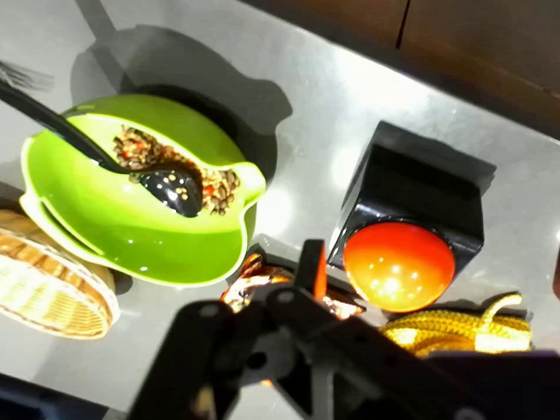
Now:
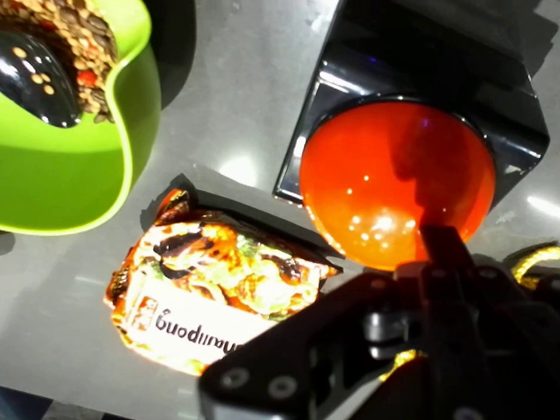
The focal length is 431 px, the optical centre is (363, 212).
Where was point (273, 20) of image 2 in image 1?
[323, 160]
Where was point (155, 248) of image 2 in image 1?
[240, 293]
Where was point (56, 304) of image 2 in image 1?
[151, 331]
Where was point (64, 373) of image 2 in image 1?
hidden
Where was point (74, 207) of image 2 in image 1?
[200, 269]
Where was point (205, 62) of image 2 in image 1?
[280, 180]
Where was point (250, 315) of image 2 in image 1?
hidden
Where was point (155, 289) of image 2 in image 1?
hidden
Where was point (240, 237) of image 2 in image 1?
hidden
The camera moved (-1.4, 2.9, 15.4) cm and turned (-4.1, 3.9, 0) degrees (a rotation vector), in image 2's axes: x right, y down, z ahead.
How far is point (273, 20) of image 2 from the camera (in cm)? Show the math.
Same point in image 1: (323, 160)
Lens distortion: small
Without the rotation = (323, 160) rotated by (4.1, -3.9, 0) degrees = (293, 128)
Disparity in y = 128 - 20 = 108 px
Pixels from centre = 128 - 212 = -84 px
Depth = (focal length × move down - pixels from centre × move ahead) / disparity = (431 × 2.9 - (-84) × 15.4) / 108 = (1249.9 - (-1293.6)) / 108 = 2543.5 / 108 = 23.6 cm
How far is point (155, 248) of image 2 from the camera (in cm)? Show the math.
Same point in image 1: (240, 293)
Lens distortion: small
Without the rotation = (240, 293) rotated by (4.1, -3.9, 0) degrees = (209, 263)
Disparity in x = 209 - 155 = 54 px
Pixels from centre = 209 - 363 = -154 px
Depth = (focal length × move right - pixels from centre × move ahead) / disparity = (431 × (-1.4) - (-154) × 15.4) / 54 = (-603.4 - (-2371.6)) / 54 = 1768.2 / 54 = 32.7 cm
